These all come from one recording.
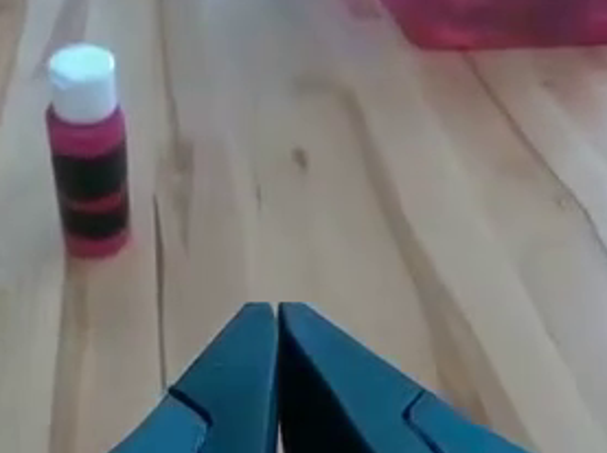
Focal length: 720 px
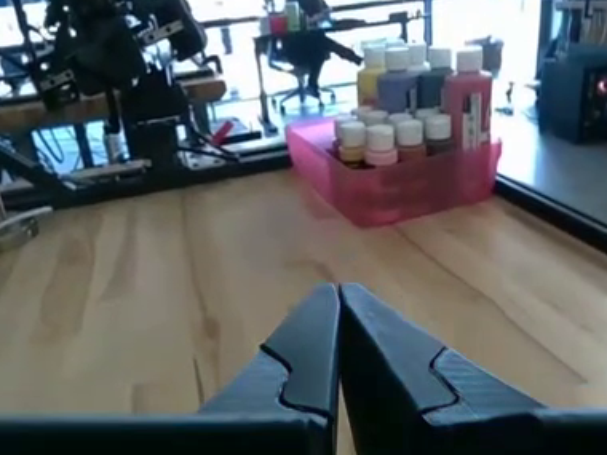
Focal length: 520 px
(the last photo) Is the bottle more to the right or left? right
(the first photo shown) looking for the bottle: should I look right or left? left
